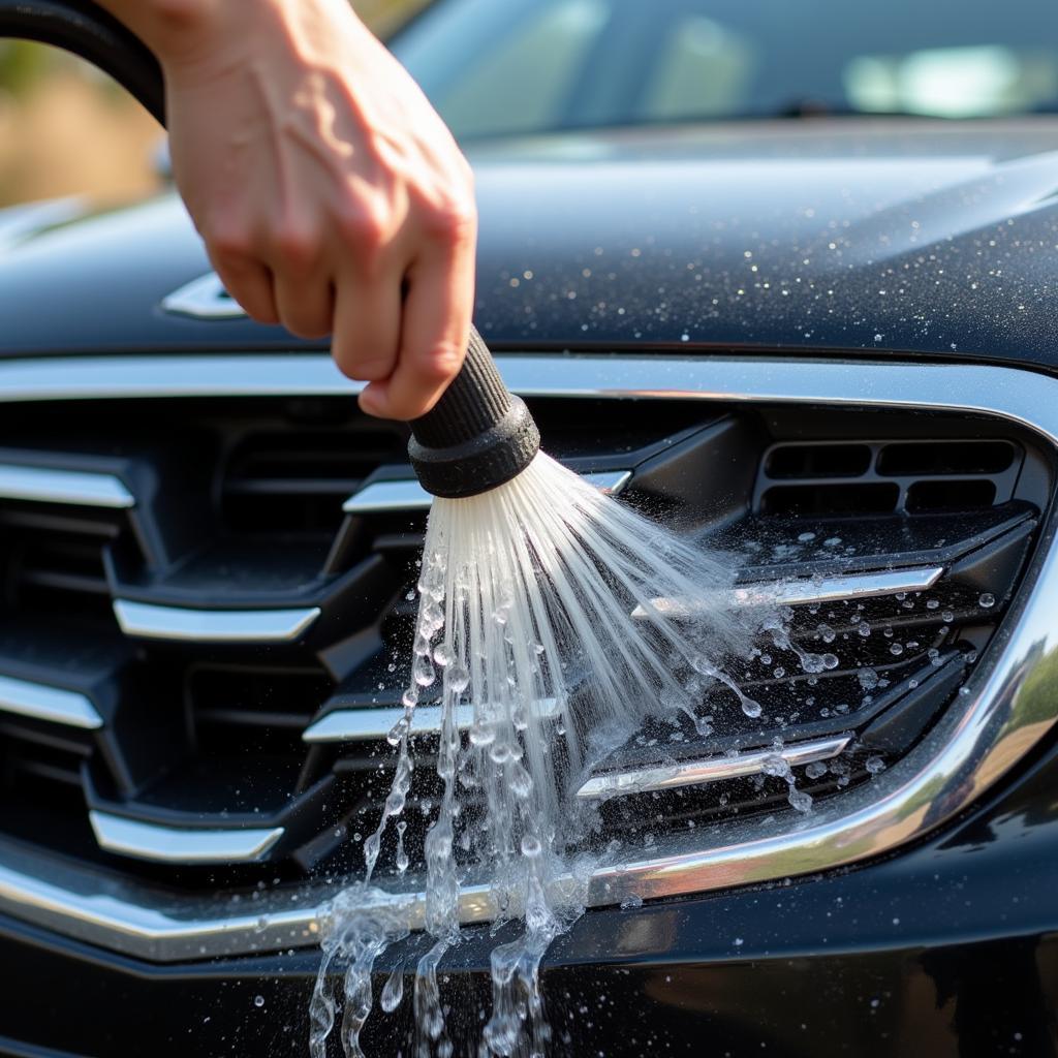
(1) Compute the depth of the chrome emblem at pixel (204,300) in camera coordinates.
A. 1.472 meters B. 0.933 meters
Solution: B
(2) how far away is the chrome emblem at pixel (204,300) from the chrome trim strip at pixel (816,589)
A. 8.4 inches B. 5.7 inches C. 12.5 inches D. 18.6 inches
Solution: C
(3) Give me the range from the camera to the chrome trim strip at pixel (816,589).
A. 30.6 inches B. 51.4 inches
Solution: A
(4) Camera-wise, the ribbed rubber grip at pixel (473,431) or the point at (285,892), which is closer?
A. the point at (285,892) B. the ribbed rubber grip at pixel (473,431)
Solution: B
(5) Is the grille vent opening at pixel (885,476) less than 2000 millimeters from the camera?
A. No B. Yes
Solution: B
